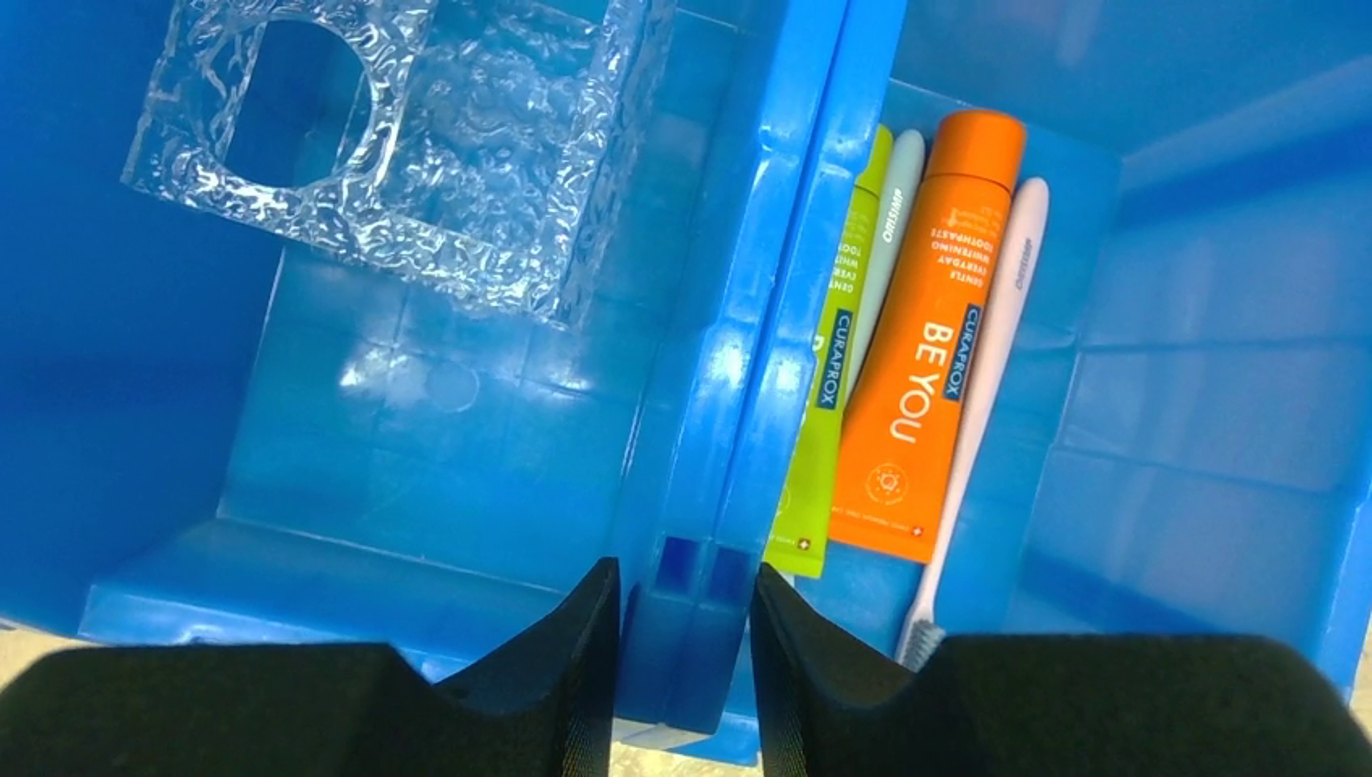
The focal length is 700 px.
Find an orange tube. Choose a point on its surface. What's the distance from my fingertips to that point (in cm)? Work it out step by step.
Where the fingertips would meet: pixel (687, 570), depth ≈ 14.6 cm
Orange tube: pixel (901, 416), depth ≈ 24.1 cm
Forward = object depth − fingertip depth = 24.1 − 14.6 = 9.5 cm
Right of the fingertips ≈ 7.2 cm
Down from the fingertips ≈ -2.9 cm
Total distance = √(forward² + right² + down²) = √(9.5² + 7.2² + (-2.9)²) = 12.3 cm
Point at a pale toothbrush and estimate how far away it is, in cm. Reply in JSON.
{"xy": [1021, 251], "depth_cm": 24.7}
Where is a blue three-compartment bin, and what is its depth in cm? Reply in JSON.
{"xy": [321, 457], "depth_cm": 23.5}
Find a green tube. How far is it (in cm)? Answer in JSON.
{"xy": [803, 551], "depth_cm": 22.8}
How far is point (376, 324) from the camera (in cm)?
23.8
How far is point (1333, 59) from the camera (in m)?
0.188
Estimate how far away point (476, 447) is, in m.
0.242
